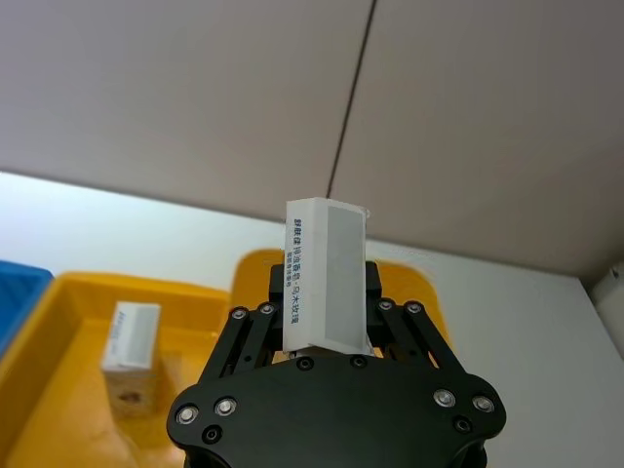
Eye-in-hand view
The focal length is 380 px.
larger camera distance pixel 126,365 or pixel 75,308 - pixel 75,308
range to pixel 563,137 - 17.9 inches
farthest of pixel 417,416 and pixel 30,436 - pixel 30,436
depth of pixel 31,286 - 14.4 inches
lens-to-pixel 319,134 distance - 18.4 inches
